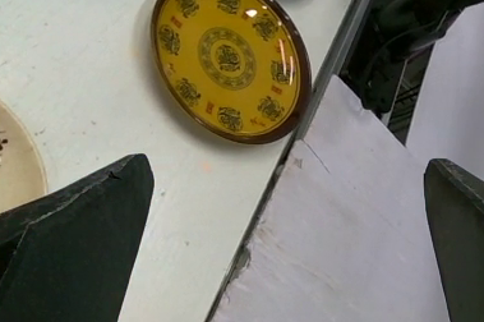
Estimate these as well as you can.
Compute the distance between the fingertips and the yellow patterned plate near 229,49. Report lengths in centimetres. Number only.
28.3
